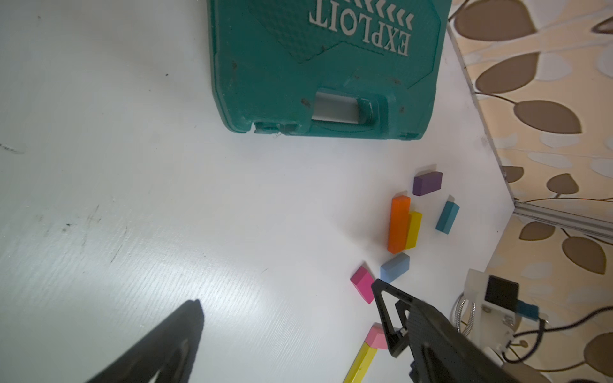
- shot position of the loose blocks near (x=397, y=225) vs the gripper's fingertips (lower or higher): Higher
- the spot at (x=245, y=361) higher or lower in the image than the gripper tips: Lower
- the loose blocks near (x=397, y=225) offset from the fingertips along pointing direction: 22 centimeters
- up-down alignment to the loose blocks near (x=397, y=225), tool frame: Down: 12 centimeters
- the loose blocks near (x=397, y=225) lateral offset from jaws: Right: 15 centimeters
